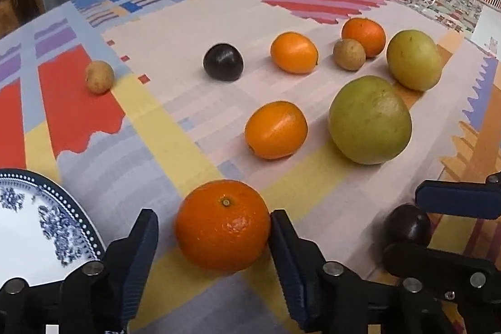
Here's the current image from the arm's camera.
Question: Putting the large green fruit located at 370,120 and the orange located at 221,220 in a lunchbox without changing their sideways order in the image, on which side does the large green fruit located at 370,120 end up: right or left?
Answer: right

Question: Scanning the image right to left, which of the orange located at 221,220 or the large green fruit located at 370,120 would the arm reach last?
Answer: the orange

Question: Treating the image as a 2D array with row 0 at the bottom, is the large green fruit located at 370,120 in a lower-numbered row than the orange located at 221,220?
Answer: no

